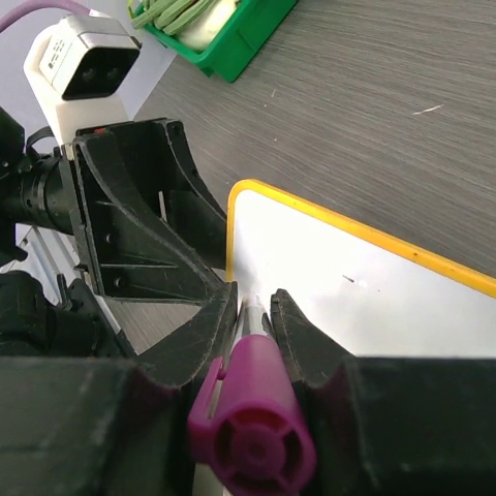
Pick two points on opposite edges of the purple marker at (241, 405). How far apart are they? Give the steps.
Physical size ≈ 1.6 cm
Endpoints: (188, 425), (292, 388)
Apparent size = sqrt((292 - 188)^2 + (425 - 388)^2) = 110 px
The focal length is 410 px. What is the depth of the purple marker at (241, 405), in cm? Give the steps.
Distance from the camera = focal length * physical size / apparent size = 410 * 1.6 / 110 = 6.0 cm
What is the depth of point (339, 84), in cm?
41.9
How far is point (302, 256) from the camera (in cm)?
22.5
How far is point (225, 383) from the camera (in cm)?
6.9
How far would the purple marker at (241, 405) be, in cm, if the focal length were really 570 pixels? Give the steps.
Distance from the camera = focal length * physical size / apparent size = 570 * 1.6 / 110 = 8.3 cm
